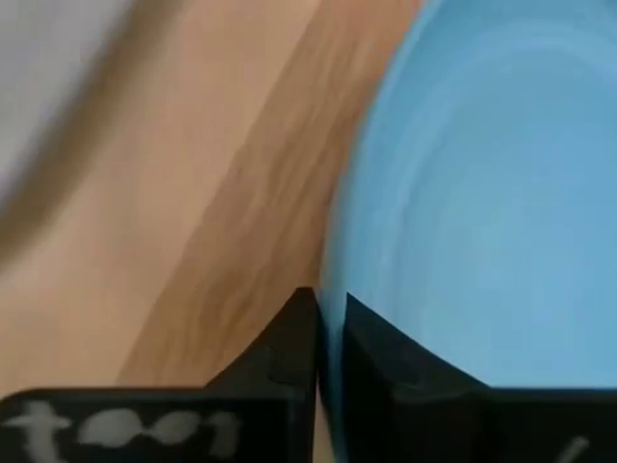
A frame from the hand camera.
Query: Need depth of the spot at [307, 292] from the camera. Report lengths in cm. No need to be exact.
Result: Maybe 10 cm.
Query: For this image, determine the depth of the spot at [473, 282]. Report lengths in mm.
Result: Looks like 136 mm.
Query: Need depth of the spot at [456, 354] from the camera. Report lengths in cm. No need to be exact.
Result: Looks like 13 cm.
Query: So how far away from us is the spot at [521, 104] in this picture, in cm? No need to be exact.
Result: Roughly 14 cm from the viewpoint.
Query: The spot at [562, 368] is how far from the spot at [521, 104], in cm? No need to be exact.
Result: Straight line: 9 cm.
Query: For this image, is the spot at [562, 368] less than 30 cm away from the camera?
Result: Yes.
